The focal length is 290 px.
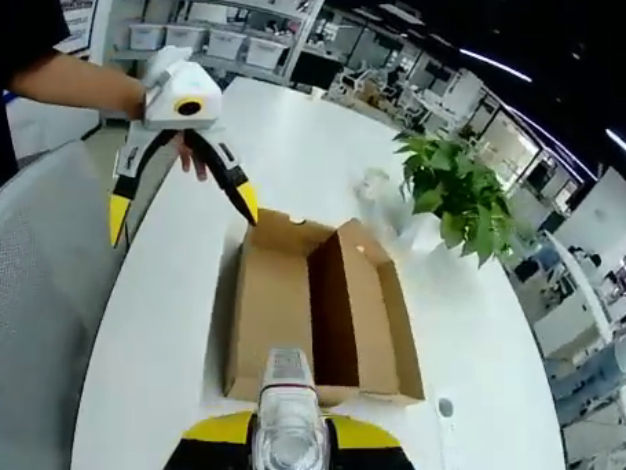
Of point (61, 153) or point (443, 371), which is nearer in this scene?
point (61, 153)

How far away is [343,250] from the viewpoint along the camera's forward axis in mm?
485

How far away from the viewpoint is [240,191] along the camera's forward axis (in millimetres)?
307

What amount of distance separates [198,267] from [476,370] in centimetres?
63.4

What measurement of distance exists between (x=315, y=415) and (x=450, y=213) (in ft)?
2.020

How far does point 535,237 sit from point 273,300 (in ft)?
12.466

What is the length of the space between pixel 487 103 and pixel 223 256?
6.800 meters

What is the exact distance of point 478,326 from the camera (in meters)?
0.660

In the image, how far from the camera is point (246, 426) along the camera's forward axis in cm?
8.4

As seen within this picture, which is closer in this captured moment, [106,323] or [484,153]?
[106,323]

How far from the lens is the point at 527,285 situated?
10.472ft

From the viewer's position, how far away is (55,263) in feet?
0.837

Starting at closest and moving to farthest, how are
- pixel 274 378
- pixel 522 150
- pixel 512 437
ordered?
pixel 274 378, pixel 512 437, pixel 522 150

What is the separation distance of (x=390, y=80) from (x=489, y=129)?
7.845 feet

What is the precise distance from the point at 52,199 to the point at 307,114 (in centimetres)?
117.3

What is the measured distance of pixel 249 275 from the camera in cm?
48.0

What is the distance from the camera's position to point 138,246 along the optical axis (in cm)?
43.2

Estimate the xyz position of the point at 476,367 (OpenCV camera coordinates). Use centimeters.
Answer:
(39.2, 29.2, 55.0)

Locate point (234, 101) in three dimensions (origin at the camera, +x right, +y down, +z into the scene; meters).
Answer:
(-0.309, -0.569, 1.087)

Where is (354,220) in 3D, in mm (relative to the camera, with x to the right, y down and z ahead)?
(74, -27, 522)

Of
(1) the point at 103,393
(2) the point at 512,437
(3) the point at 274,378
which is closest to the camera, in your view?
(3) the point at 274,378

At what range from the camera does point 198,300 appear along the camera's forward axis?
0.410 meters

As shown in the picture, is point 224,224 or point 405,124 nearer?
point 224,224
